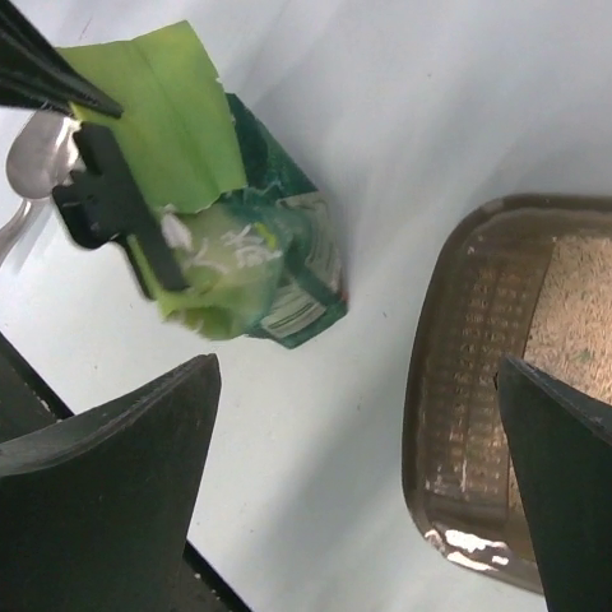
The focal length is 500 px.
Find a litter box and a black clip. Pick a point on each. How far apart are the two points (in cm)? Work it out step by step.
Litter box: pixel (496, 258), depth ≈ 32.7 cm
Black clip: pixel (102, 209), depth ≈ 24.4 cm
Difference across the image ≈ 21.7 cm
Depth difference = 32.7 - 24.4 = 8.3 cm
Total distance = √(difference across the image² + depth difference²) = √(21.7² + 8.3²) = 23.2 cm
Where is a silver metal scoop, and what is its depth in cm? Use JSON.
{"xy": [42, 156], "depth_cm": 49.9}
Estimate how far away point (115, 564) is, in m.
0.09
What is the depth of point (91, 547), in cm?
7.9
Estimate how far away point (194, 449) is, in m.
0.13
